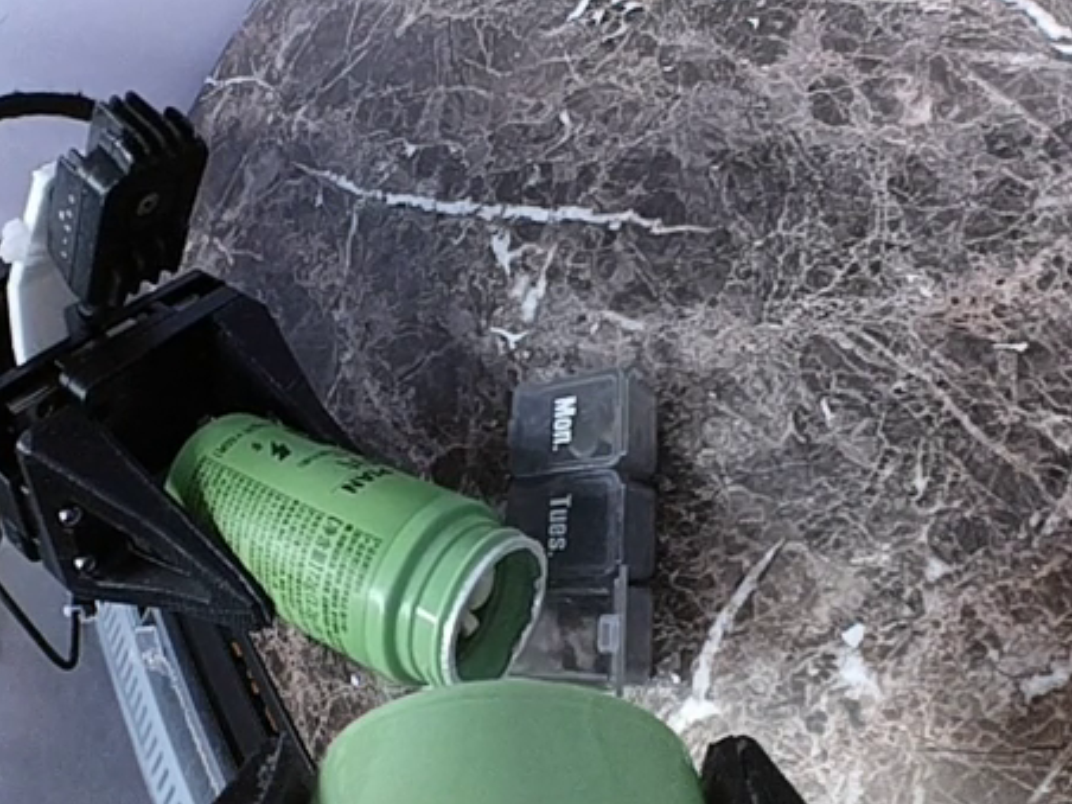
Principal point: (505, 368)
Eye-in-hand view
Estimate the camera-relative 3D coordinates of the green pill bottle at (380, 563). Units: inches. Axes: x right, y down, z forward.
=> -1.1, 1.7, 6.9
